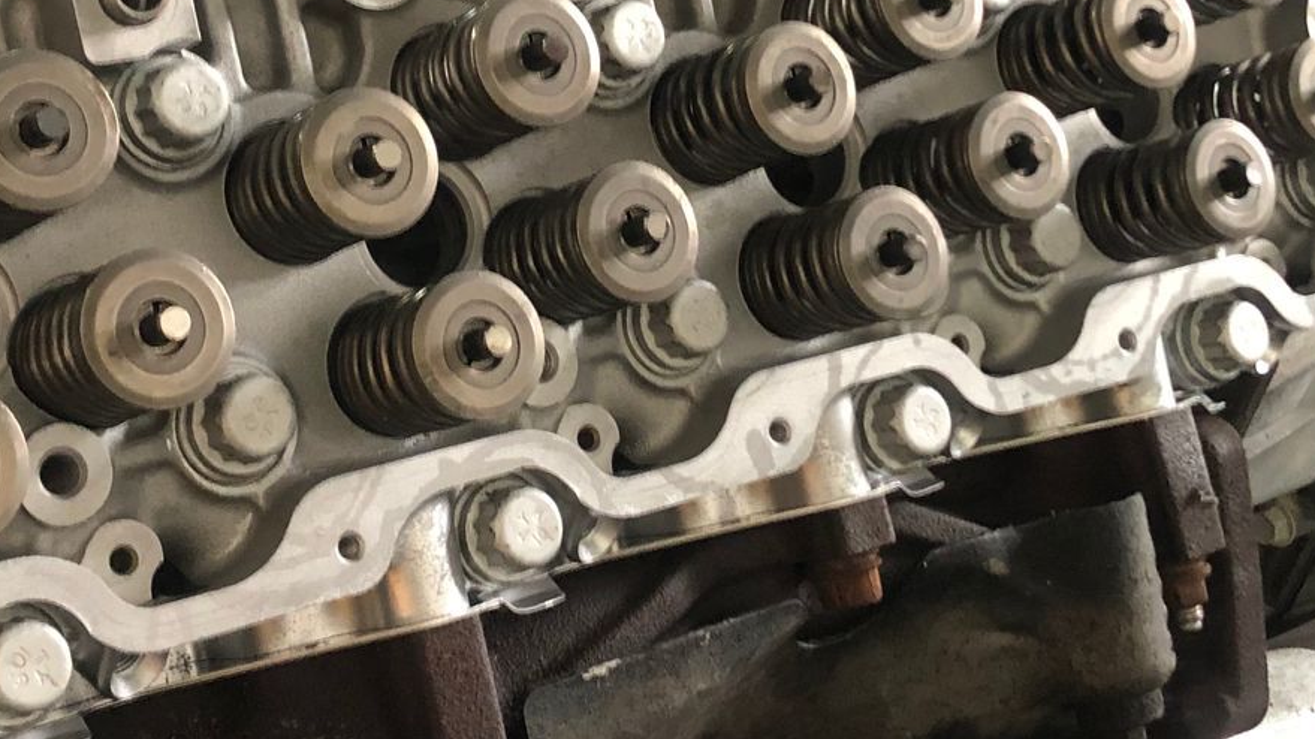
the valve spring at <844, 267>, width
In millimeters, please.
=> Around 30 mm
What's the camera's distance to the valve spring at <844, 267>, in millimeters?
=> Around 667 mm
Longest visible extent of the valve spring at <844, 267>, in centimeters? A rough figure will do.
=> Around 5 cm
